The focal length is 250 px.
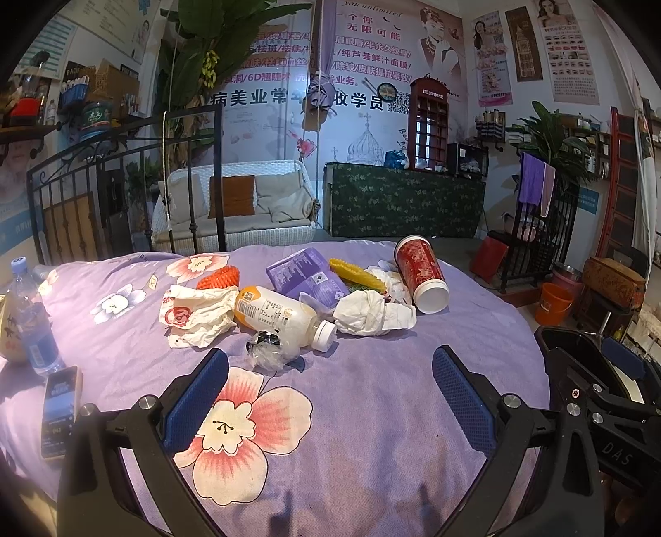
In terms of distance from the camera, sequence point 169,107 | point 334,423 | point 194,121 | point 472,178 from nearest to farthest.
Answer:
point 334,423 → point 169,107 → point 194,121 → point 472,178

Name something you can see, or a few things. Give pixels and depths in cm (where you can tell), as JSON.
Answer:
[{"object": "white plastic bottle", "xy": [281, 316], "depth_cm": 31.5}, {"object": "dark phone-like box", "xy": [60, 409]}, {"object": "water bottle", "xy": [31, 322]}, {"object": "tipped red paper cup", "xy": [420, 273], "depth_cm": 43.4}, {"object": "iron railing", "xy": [219, 179], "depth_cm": 87.9}, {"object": "purple packet", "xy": [306, 276], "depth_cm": 41.6}]

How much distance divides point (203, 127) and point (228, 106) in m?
0.361

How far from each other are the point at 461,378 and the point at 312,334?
0.246m

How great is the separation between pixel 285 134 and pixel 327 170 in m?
0.621

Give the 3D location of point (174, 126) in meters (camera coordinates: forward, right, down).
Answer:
(1.699, -1.466, -1.409)

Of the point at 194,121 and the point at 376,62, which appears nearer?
the point at 194,121

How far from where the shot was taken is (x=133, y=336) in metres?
0.304

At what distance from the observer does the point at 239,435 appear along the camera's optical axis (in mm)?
194

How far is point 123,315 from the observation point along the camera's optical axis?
35.6 centimetres

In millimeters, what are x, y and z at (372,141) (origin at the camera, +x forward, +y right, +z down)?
(2592, 456, -1567)

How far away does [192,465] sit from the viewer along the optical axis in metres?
0.152

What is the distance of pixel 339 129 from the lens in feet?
8.087

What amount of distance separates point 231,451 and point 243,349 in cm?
15.5

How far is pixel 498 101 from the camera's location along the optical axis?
2021 millimetres

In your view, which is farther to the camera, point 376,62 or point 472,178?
point 472,178

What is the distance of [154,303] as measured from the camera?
39.8 centimetres

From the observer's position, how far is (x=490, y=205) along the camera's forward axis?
2594 mm
